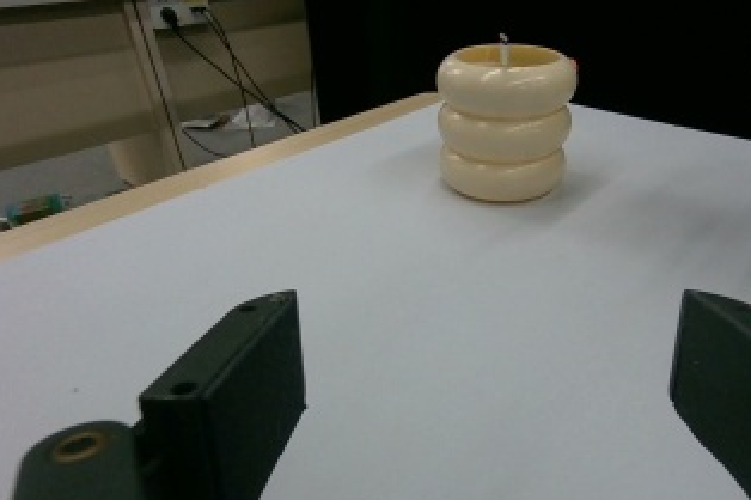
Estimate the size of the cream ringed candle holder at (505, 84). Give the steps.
Actual span: about 10.6 cm
Edge pixels: (505, 46), (505, 199)
Span in pixels = 199 - 46 = 153 px
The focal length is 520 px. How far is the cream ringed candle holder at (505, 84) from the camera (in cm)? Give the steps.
Depth = focal length * actual span / span in pixels = 520 * 10.6 / 153 = 36.0 cm
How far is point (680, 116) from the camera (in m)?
0.983
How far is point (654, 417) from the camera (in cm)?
23.5
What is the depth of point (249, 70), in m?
1.700
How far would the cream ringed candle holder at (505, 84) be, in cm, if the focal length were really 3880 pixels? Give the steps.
Depth = focal length * actual span / span in pixels = 3880 * 10.6 / 153 = 268.8 cm
